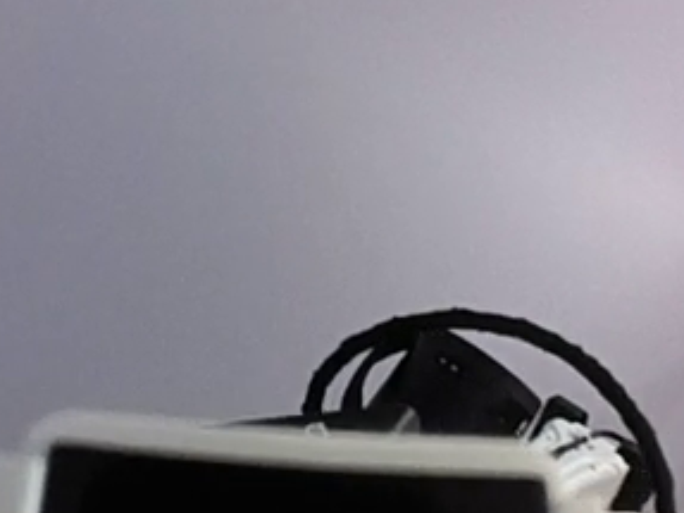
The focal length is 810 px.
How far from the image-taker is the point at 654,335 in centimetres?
80.1

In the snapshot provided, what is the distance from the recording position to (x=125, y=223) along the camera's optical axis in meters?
0.81

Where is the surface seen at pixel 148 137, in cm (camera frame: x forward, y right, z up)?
(80.9, -19.7, 12.2)

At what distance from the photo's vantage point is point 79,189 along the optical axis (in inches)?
31.90

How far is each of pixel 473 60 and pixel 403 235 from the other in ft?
0.63

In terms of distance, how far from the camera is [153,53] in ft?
2.66

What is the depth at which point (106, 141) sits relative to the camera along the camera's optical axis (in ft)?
2.66

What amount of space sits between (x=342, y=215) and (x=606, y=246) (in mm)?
272

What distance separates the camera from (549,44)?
80.4cm

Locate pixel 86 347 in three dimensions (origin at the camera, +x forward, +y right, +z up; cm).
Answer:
(80.8, -26.2, -9.5)

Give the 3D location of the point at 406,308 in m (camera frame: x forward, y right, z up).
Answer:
(0.804, 0.064, -0.052)

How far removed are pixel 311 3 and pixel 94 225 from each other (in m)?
0.32

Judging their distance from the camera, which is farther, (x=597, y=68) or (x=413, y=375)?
(x=597, y=68)

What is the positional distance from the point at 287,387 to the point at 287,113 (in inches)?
10.81

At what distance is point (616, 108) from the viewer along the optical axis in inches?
31.59

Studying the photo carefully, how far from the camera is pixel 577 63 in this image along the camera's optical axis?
804 mm

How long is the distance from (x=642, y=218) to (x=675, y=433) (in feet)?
0.74

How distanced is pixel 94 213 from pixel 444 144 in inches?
14.33

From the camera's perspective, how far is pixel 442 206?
0.81 m

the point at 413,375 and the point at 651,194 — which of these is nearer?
the point at 413,375

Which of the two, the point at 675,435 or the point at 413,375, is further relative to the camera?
the point at 675,435
